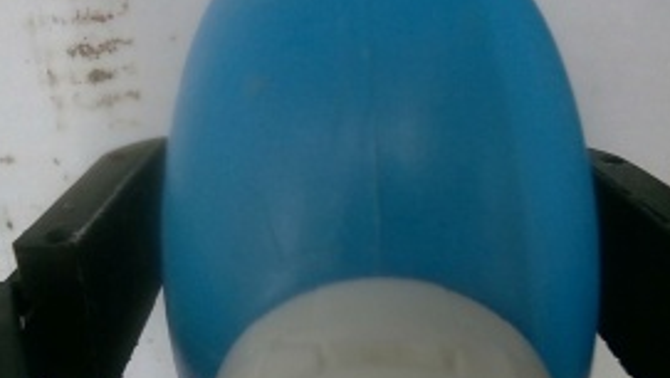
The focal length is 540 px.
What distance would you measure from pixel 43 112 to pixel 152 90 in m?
0.050

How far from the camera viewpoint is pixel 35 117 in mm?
221

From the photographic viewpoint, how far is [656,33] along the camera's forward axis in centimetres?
20.4

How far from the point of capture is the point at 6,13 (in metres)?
0.206

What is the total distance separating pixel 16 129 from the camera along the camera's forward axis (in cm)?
22.3

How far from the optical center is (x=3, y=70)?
8.43 inches

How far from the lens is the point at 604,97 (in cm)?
21.4

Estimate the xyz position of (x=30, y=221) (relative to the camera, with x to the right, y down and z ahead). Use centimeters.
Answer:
(-13.9, 1.5, 23.9)

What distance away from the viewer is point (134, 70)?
8.39 inches

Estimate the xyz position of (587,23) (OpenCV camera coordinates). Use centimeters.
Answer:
(9.5, -6.3, 20.4)

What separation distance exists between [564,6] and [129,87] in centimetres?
17.4

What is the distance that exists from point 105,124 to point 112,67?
0.98 inches

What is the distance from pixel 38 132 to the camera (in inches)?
8.80

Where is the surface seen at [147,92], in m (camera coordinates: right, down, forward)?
(-0.078, -0.040, 0.216)

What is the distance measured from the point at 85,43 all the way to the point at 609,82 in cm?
20.9

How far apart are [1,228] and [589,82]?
0.262 metres

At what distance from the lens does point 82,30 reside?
20.8cm
